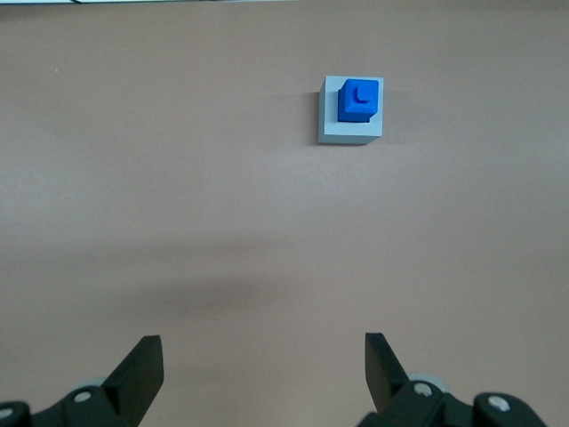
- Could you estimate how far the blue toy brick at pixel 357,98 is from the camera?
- around 47.0 centimetres
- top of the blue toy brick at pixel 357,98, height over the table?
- around 13.3 centimetres
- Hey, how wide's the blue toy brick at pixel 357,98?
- around 5.4 centimetres
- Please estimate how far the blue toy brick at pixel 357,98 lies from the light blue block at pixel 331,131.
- around 7.4 centimetres
